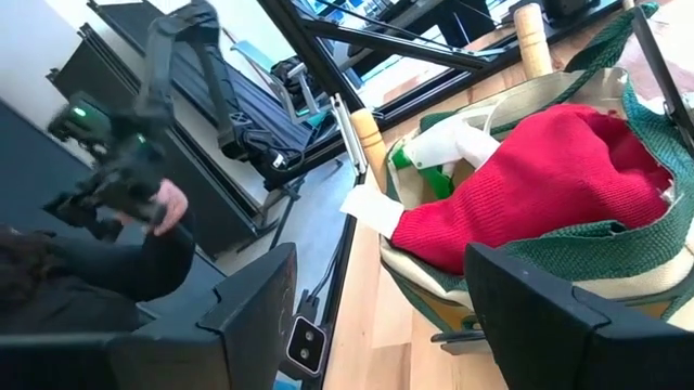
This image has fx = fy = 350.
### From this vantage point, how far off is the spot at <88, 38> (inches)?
Approx. 94.4 in.

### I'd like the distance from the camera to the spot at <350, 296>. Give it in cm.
Approx. 40.3 cm.

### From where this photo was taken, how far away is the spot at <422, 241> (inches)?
Approx. 8.0 in.

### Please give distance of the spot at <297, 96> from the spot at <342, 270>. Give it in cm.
Approx. 250.7 cm.

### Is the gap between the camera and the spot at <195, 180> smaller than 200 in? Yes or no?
Yes.

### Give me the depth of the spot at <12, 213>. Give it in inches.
Approx. 58.9 in.

